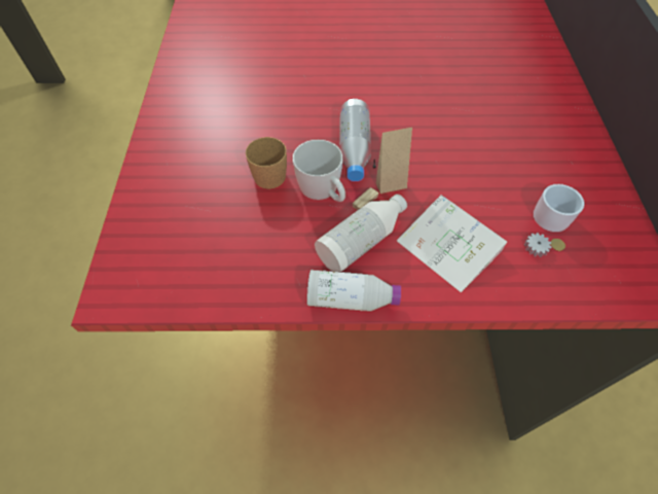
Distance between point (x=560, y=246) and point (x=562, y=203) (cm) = 9
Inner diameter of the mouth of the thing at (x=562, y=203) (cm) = 6
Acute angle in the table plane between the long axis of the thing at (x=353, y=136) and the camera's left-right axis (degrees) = 89
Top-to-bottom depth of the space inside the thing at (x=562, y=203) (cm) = 5
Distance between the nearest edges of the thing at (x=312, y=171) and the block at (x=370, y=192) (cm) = 2
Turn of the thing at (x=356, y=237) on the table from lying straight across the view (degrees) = 42
